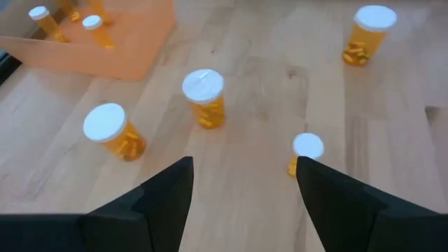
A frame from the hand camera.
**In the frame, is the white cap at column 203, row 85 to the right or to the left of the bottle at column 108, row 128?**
right

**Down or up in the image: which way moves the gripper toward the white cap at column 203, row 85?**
up

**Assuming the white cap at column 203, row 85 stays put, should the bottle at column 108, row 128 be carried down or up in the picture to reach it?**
up

